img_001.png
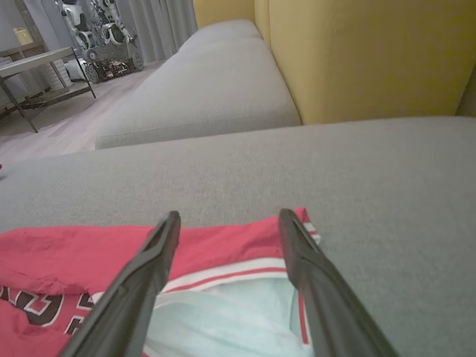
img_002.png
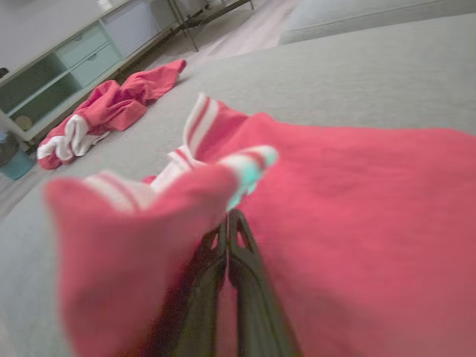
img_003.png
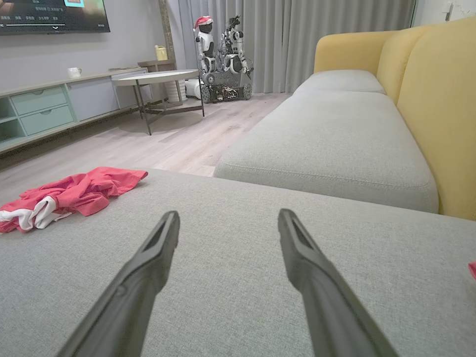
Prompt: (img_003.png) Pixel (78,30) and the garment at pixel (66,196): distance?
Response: 272.2 cm

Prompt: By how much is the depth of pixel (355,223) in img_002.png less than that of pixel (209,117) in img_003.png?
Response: 260.6 cm

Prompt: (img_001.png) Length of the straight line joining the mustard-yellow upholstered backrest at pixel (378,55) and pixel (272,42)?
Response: 89.4 cm

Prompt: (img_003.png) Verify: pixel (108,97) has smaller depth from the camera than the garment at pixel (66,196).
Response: no

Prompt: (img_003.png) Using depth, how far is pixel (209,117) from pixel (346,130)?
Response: 208.2 cm

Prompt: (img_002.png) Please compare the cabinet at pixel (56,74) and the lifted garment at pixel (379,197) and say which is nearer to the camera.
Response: the lifted garment

